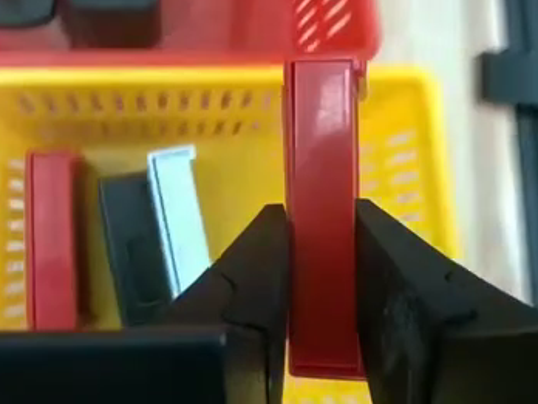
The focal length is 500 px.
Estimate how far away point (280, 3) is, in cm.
22.5
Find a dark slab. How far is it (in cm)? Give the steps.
Position in the image: (130, 248)
Endpoints: (108, 254), (161, 243)
Apparent span = sqrt((161 - 108)^2 + (254 - 243)^2) = 54 px
True span ≈ 1.7 cm
Depth = focal length * true span / apparent span = 500 * 1.7 / 54 = 15.7 cm
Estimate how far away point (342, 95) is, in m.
0.096
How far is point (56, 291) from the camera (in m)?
0.151
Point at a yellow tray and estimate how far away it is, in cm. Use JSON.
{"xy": [425, 184], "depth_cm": 16.8}
